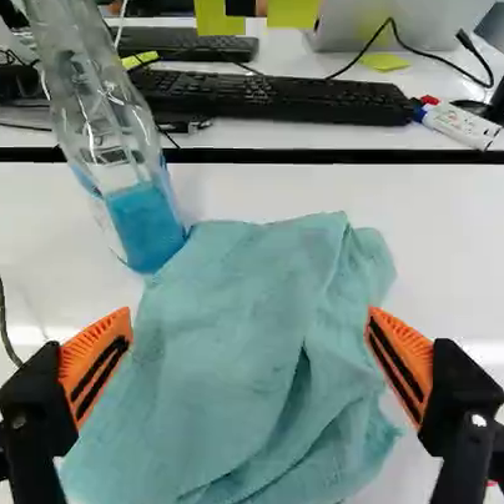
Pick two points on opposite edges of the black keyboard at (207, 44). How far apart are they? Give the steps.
True size ≈ 28.3 cm
Endpoints: (121, 42), (257, 46)
Size in the image = sqrt((257 - 121)^2 + (46 - 42)^2) = 136 px
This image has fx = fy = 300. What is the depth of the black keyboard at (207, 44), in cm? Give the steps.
Depth = focal length * true size / size in the image = 300 * 28.3 / 136 = 62.4 cm
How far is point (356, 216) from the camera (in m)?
0.326
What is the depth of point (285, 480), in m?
0.162
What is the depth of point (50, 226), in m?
0.315
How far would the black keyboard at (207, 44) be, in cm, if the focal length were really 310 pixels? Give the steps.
Depth = focal length * true size / size in the image = 310 * 28.3 / 136 = 64.5 cm
